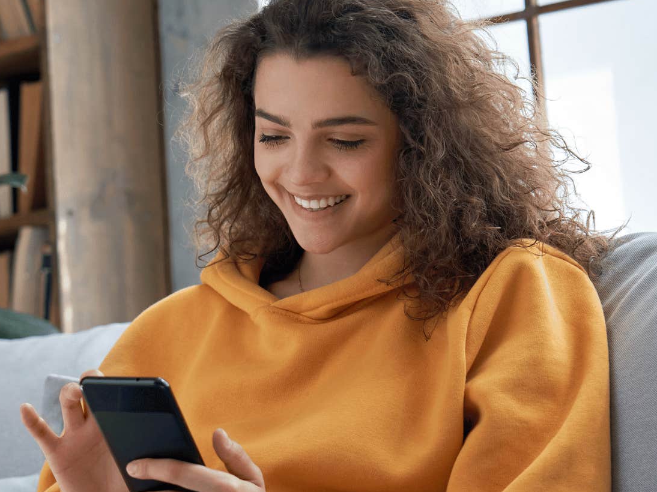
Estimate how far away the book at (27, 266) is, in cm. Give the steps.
Endpoints: (32, 226), (26, 313)
True size ≈ 21.5 cm
Size in pixels = sqrt((32 - 26)^2 + (313 - 226)^2) = 87 px
Focal length ≈ 970 px
Distance from the camera = focal length * true size / size in pixels = 970 * 21.5 / 87 = 239.7 cm
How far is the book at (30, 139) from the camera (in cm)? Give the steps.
Endpoints: (33, 81), (30, 211)
True size ≈ 32.0 cm
Size in pixels = sqrt((33 - 30)^2 + (211 - 81)^2) = 130 px
Distance from the camera = focal length * true size / size in pixels = 970 * 32.0 / 130 = 238.8 cm
